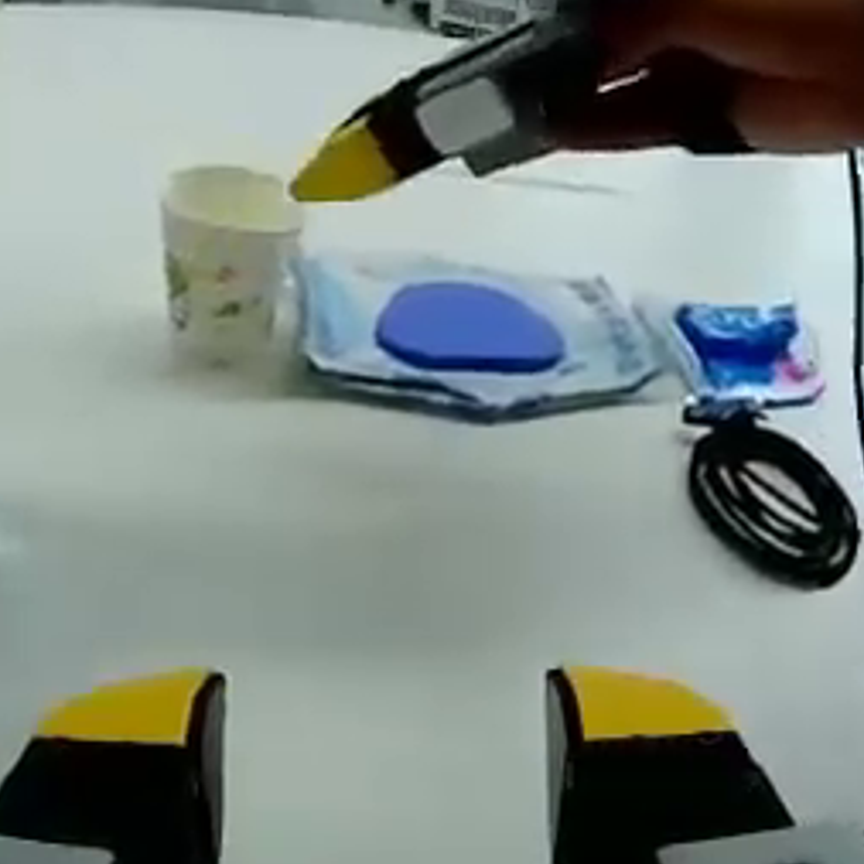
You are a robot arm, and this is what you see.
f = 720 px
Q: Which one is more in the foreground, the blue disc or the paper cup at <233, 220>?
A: the paper cup
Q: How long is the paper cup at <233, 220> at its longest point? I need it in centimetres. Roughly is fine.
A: 10 cm
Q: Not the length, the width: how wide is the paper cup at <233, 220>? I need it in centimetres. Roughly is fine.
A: 6 cm
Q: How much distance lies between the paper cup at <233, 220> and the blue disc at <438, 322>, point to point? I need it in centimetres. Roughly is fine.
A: 13 cm
